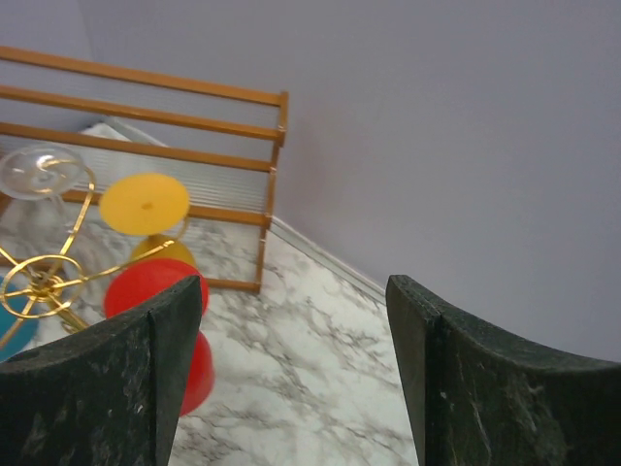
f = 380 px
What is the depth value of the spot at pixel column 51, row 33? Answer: around 74.2 centimetres
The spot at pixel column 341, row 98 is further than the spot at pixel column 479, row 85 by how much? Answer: around 11.2 centimetres
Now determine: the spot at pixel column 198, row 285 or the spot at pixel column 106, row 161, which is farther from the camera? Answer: the spot at pixel column 106, row 161
